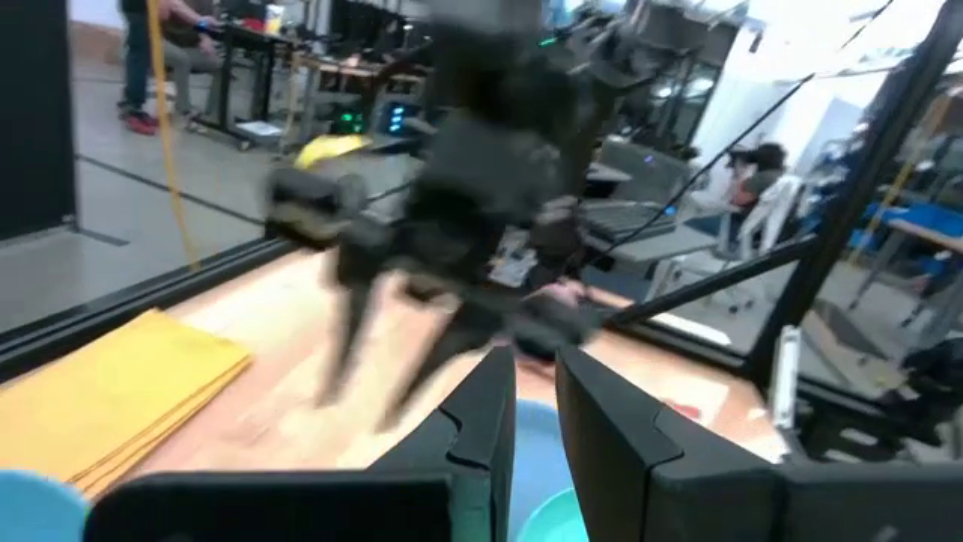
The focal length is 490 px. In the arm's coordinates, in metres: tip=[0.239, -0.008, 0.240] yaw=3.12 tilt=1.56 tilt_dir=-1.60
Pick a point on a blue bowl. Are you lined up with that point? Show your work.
Blue bowl: pixel (41, 505)
Going straight down, the gripper lands: below the image
Error right in the image: about -0.172 m
Error up in the image: about 0.078 m
Image right, in the arm's axes = (cos(yaw), sin(yaw)) = (cos(3.12), sin(3.12)) = (-1.000, 0.022)
Image up, in the arm's axes = (-sin(yaw), cos(yaw)) = (-0.022, -1.000)
Move = error right * image right + error up * image up = -0.172 * (-1.000, 0.022) + 0.078 * (-0.022, -1.000) = (0.170, -0.082) m
Goal = tip + move = (0.239, -0.008) + (0.170, -0.082) = (0.409, -0.090) m
Distance to move = sqrt(0.170^2 + (-0.082)^2) = 0.189 m
Lined up (within 0.02 m)? 0.189 >= 0.02, so no
